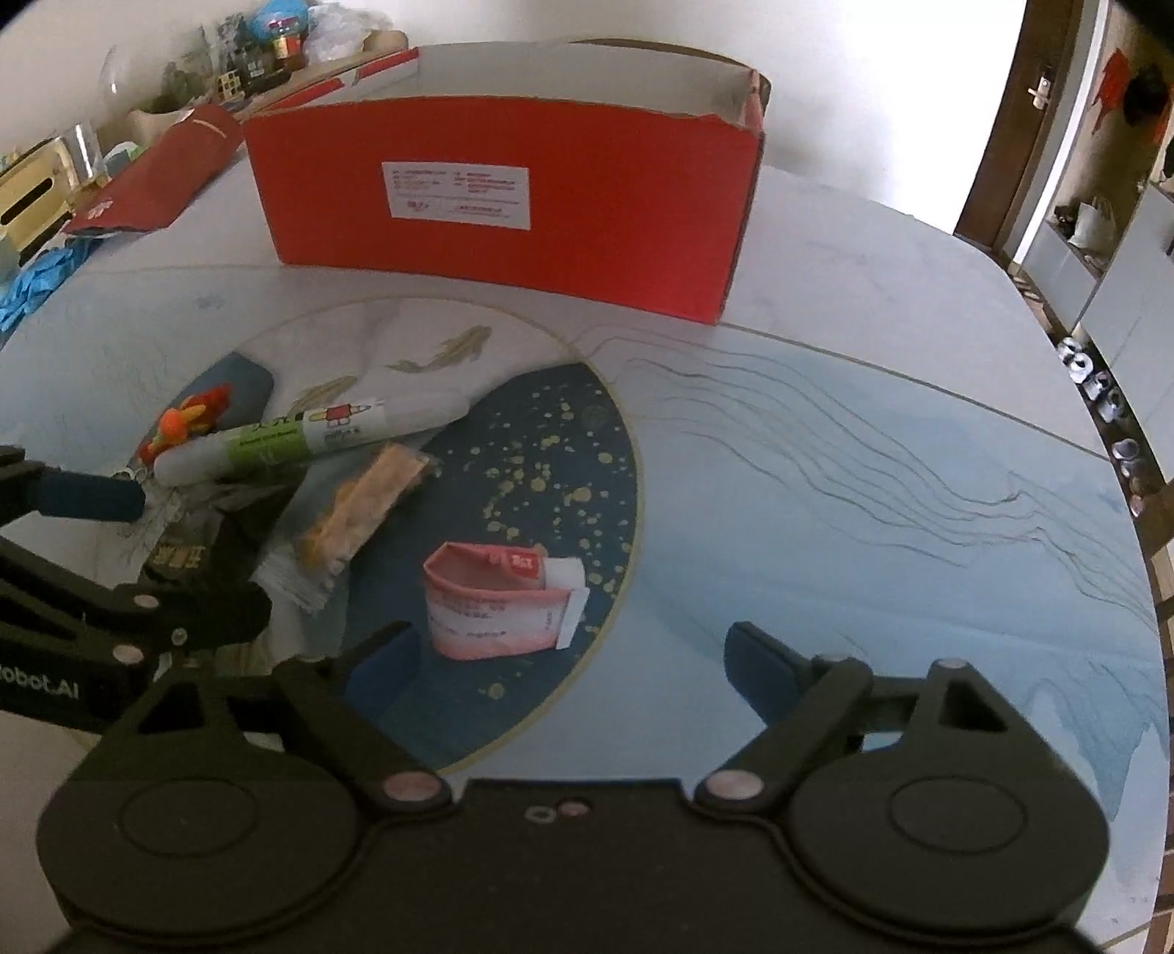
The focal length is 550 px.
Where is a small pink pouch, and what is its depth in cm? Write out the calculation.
Pixel: (495, 601)
Endpoints: (427, 603), (588, 593)
Size in the image = √((588 - 427)² + (603 - 593)²) = 161 px
Real size ≈ 4.5 cm
Distance from the camera = focal length × real size / size in the image = 550 × 4.5 / 161 = 15.4 cm
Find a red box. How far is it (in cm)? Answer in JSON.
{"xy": [621, 157], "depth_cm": 19.6}
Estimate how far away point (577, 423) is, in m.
0.22
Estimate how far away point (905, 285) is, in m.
0.31
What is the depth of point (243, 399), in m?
0.23
